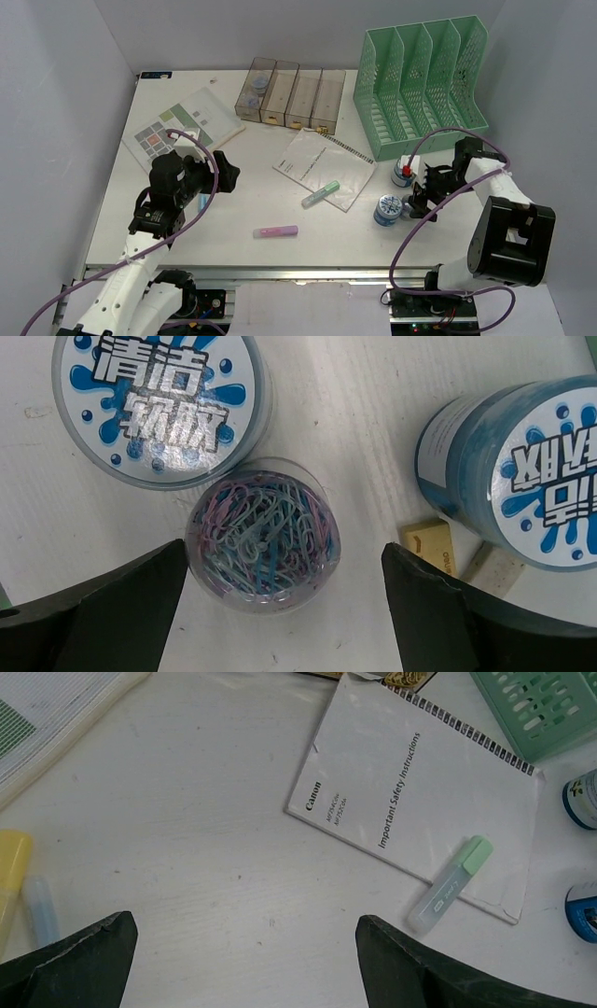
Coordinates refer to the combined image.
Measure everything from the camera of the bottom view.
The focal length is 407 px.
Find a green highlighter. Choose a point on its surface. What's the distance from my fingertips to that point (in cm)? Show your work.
Where the fingertips would meet: at (244, 923), depth ≈ 14.9 cm
Green highlighter: at (450, 885), depth ≈ 36.7 cm
Ahead = object depth - fingertip depth = 36.7 - 14.9 = 21.8 cm
Right of the fingertips ≈ 18.0 cm
Down from the fingertips ≈ -1.0 cm
Straight-line distance = √(ahead² + right² + down²) = √(21.8² + 18.0² + (-1.0)²) = 28.3 cm
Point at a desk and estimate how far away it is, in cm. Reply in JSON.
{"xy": [226, 863], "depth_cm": 33.0}
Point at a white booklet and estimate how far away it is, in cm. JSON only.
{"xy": [421, 780], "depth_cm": 40.1}
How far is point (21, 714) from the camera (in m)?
0.307
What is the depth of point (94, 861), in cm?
30.2
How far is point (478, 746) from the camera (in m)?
0.426
